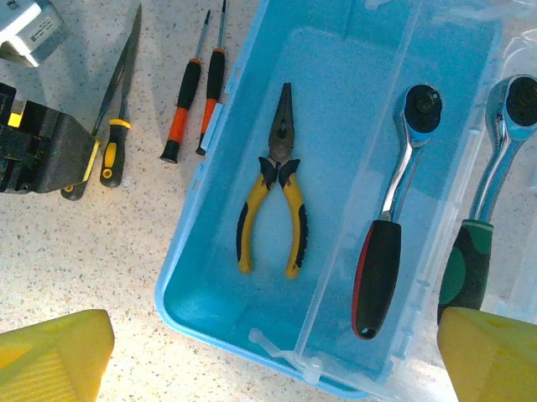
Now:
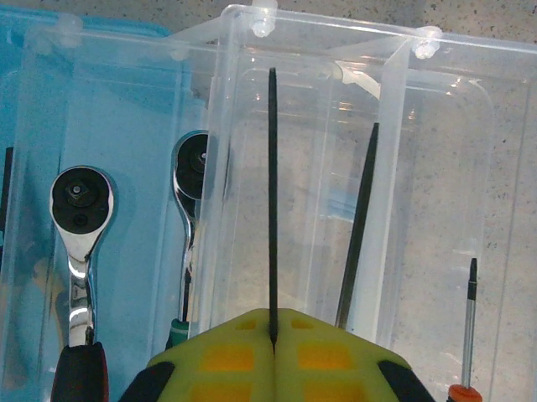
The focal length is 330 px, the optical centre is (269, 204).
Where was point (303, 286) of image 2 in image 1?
[505, 251]
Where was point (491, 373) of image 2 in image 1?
out of view
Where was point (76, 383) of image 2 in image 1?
[384, 248]
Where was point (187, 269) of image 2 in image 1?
[490, 180]
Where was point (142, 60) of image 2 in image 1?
[474, 19]
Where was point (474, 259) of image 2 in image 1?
out of view
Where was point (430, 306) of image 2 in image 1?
out of view
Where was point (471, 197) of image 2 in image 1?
out of view
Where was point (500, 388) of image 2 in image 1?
out of view
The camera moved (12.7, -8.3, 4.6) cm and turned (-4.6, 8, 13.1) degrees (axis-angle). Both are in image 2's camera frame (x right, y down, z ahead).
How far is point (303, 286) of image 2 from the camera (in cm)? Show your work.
Same point in image 1: (505, 251)
Lens distortion: small
With the camera's turn undone = (505, 251) rotated by (4.6, -8, -13.1) degrees = (442, 177)
Disparity in x = 442 - 303 = 139 px
Pixels from centre = 442 - 269 = 173 px
Depth = (focal length * move right - pixels from centre * move ahead) / disparity = (330 * 12.7 - 173 * 4.6) / 139 = (4191 - 795.8) / 139 = 3395.2 / 139 = 24.4 cm
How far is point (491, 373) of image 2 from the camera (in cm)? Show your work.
Same point in image 1: out of view, so can't triangulate
Depth by eye ≈ 24.4 cm
